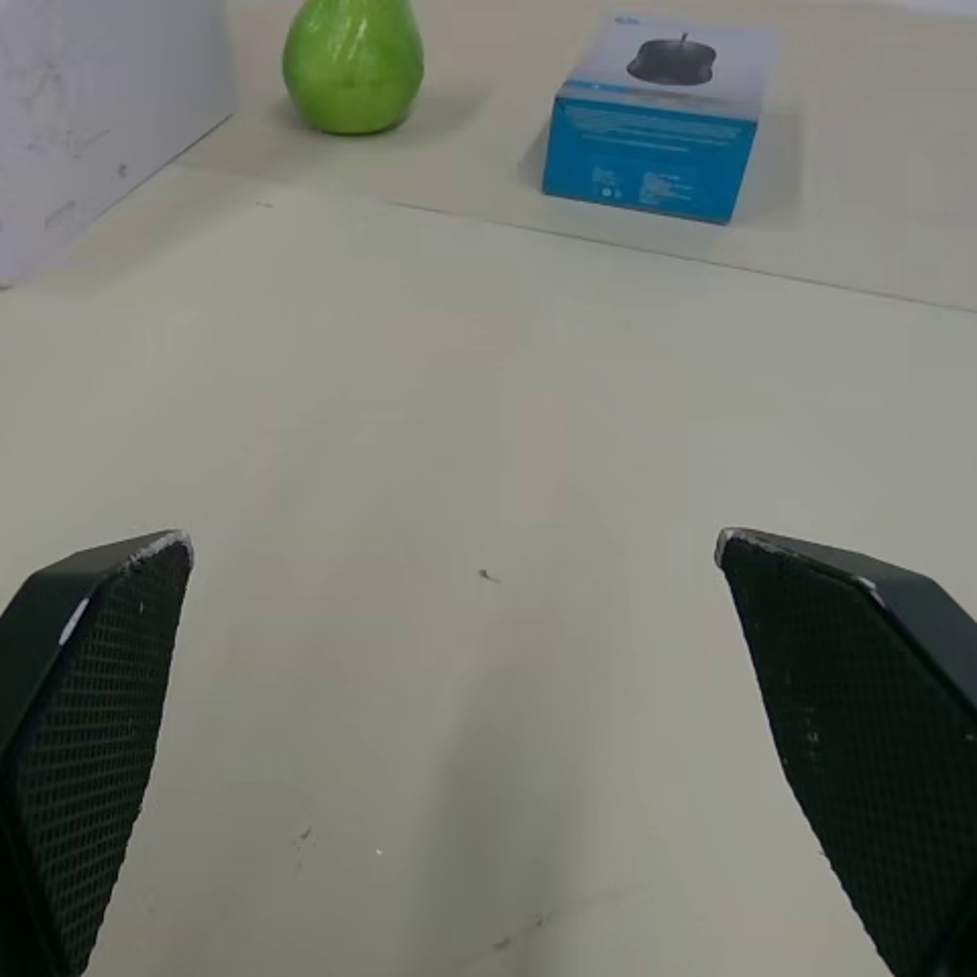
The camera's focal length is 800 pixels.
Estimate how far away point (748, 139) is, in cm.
31.7
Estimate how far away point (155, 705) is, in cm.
8.9
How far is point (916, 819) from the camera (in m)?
0.067
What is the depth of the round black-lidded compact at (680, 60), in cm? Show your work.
Physical size ≈ 3.5 cm
Edge pixels: (634, 60), (713, 60)
Size in the image = 713 - 634 = 79 px
Depth = focal length × physical size / size in the image = 800 × 3.5 / 79 = 35.4 cm
